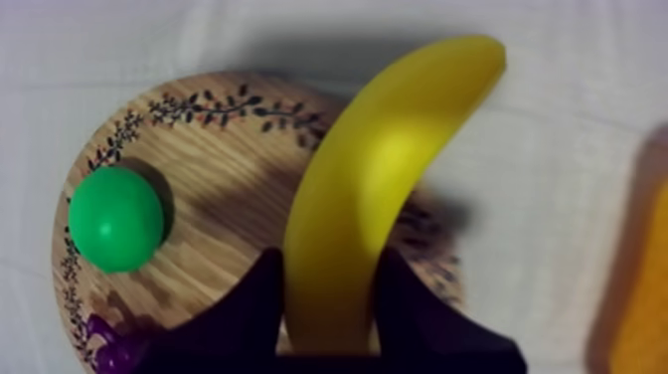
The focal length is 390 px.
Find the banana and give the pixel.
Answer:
(390, 164)

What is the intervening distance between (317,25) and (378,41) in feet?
0.124

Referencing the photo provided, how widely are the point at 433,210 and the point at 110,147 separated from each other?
21.0 centimetres

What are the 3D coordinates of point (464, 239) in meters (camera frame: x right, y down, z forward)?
(0.073, 0.031, 0.227)

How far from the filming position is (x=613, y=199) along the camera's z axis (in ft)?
0.719

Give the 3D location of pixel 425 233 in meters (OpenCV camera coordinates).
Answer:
(0.045, 0.025, 0.214)

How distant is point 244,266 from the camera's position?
0.763 feet

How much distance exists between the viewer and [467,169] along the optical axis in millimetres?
222

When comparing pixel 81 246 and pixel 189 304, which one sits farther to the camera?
pixel 189 304

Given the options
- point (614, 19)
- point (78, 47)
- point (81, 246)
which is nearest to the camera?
point (81, 246)

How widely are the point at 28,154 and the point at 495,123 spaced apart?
35.6 cm

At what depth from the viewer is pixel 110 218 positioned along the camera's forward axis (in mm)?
181

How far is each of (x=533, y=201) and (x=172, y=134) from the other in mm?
228

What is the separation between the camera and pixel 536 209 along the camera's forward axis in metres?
0.223

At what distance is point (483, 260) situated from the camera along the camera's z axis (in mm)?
227

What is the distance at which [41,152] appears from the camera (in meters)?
0.241

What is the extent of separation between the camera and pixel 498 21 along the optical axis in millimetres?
212
